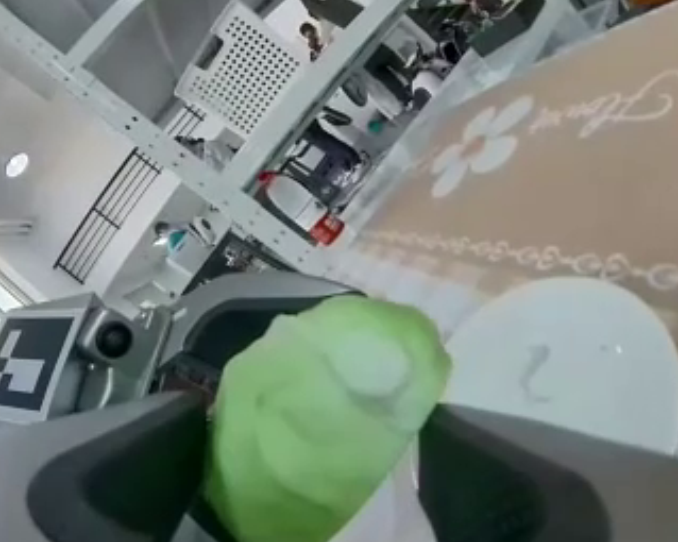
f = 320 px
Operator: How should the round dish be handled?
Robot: Hold it gently by the rim and keep it level, as it may be breakable.
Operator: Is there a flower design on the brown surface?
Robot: Yes, a white one.
Operator: Tell me the distance between the camera and the surface at x=319, y=294. Tell me briefly.
Robot: Estimated at 14.8 cm.
Operator: Camera-to-plate at x=577, y=356 range? Tell me briefly.
Robot: 15.0 cm, roughly.
Operator: What's the depth to the surface at x=149, y=202? Tell me briefly.
Robot: About 558.9 cm from the camera.
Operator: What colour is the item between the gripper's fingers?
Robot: It is light green.
